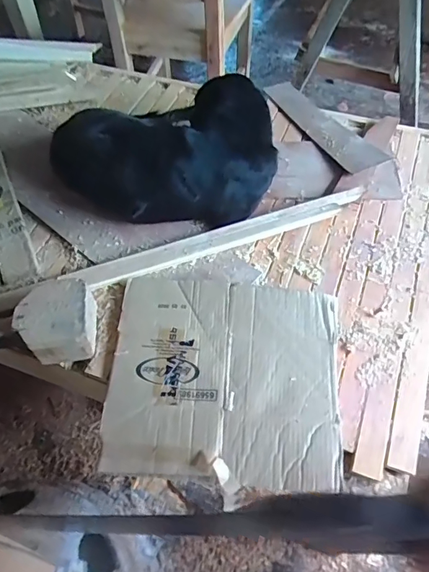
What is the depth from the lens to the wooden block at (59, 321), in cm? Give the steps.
Edges: (53, 279), (53, 364)
Physical span parallel to the image plane ≈ 15.0 cm
Span in pixels = 364 − 279 = 85 px
Focal length ≈ 450 px
Distance = focal length × physical span ÷ span in pixels = 450 × 15.0 ÷ 85 = 79.4 cm
